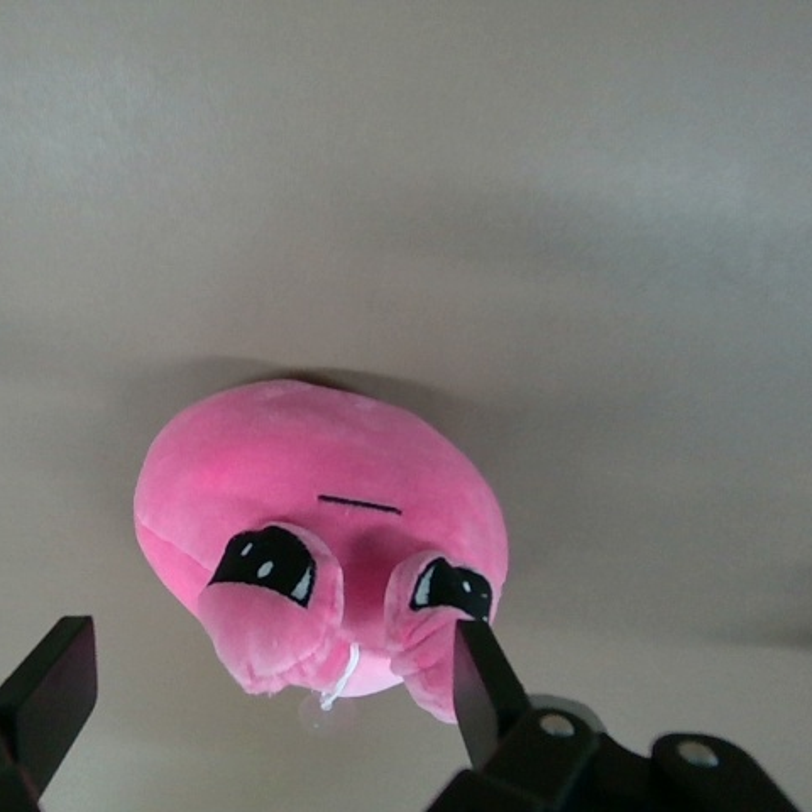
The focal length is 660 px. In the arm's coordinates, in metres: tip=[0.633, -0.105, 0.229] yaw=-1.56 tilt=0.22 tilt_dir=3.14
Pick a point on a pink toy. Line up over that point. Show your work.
Pink toy: pixel (327, 533)
Where the gripper would land: (289, 484)
Offset right in the picture: about 0.015 m
Offset up in the picture: about -0.016 m
Picture right, in the arm's axes = (cos(yaw), sin(yaw)) = (cos(-1.56), sin(-1.56)) = (0.011, -1.000)
Picture up, in the arm's axes = (-sin(yaw), cos(yaw)) = (1.000, 0.011)
Move = offset right * picture right + offset up * picture up = 0.015 * (0.011, -1.000) + (-0.016) * (1.000, 0.011) = (-0.016, -0.015) m
Target = tip + move = (0.633, -0.105) + (-0.016, -0.015) = (0.617, -0.120) m
Distance to move = sqrt((-0.016)^2 + (-0.015)^2) = 0.022 m
Lined up already (within 0.02 m)? 0.022 >= 0.02, so no
